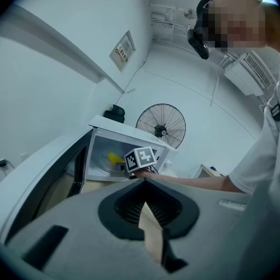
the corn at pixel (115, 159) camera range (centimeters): 42.0
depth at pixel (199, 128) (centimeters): 149.6
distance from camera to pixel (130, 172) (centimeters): 26.2
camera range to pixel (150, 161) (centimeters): 25.4
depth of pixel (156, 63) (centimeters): 140.4
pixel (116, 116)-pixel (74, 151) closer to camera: pixel (74, 151)
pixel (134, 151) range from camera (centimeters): 25.5
